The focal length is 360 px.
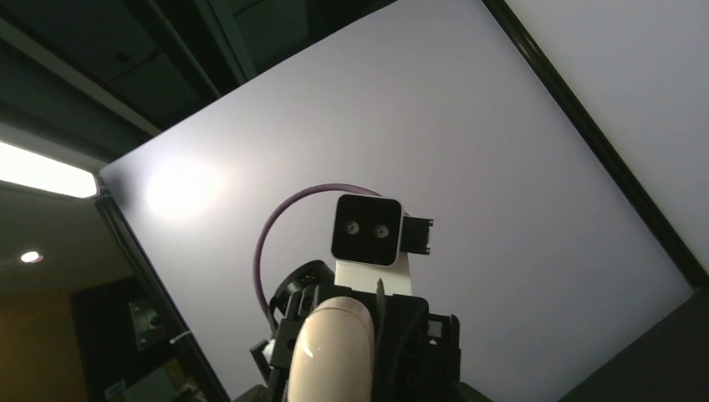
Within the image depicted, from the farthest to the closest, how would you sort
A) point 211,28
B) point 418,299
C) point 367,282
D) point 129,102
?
point 211,28, point 129,102, point 367,282, point 418,299

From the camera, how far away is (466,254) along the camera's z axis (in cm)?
79.0

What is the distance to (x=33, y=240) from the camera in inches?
48.33

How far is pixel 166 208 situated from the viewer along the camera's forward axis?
2.570 ft

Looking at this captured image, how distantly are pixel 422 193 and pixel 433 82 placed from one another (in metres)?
0.269

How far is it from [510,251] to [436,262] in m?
0.167

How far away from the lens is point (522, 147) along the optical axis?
2.750ft

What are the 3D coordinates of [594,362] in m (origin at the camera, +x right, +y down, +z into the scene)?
(0.516, 0.337, 0.755)

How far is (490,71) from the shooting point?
0.867 metres

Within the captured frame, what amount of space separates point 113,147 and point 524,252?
2.240 m

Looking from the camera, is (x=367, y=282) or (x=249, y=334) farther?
(x=249, y=334)

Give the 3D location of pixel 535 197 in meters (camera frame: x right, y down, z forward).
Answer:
(0.421, -0.011, 0.819)

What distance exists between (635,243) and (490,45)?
0.569 m

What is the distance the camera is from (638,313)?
30.62 inches

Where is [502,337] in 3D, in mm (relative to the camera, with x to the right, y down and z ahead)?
(322, 287, 764)

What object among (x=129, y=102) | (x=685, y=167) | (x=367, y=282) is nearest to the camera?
(x=367, y=282)

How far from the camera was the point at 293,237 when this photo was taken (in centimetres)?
78.2

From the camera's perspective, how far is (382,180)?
80.7 cm

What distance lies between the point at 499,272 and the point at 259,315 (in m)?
0.523

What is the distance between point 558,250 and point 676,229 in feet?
0.876

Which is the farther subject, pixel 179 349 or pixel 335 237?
pixel 179 349

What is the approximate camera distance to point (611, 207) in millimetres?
826
